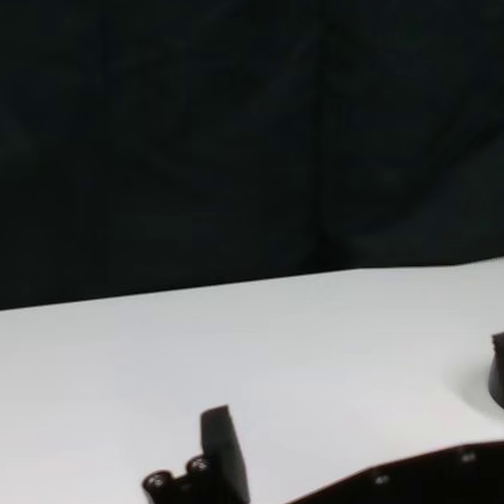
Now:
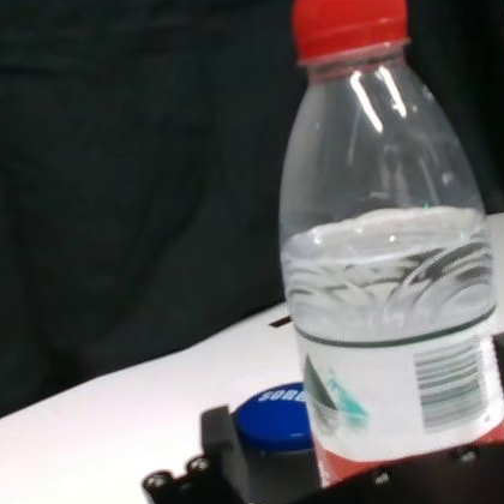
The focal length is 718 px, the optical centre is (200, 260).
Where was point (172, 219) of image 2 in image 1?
[479, 127]
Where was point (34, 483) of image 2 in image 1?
[289, 339]
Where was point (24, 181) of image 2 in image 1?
[339, 59]
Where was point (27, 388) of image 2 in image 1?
[290, 261]
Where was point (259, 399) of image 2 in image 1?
out of view
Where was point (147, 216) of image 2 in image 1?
[453, 119]
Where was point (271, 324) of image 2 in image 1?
out of view
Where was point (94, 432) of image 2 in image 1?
[350, 314]
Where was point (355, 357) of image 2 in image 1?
out of view
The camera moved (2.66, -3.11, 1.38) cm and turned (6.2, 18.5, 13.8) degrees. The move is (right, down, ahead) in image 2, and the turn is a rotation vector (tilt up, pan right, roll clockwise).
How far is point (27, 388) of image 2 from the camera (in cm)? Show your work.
Match in image 1: (290, 261)
Lens distortion: small
With the camera's turn undone = (290, 261) rotated by (-6.2, -18.5, -13.8) degrees = (65, 346)
Disparity in y = 346 - 388 = -42 px
Pixels from centre = 346 - 260 = 86 px
Depth = (focal length * move down - pixels from centre * move ahead) / disparity = (718 * (-3.11) - 86 * 1.38) / (-42) = (-2232.98 - 118.68) / (-42) = -2351.66 / (-42) = 56.0 cm
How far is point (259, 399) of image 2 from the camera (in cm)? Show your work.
Match in image 1: out of view, so can't triangulate
Depth ≈ 39.4 cm
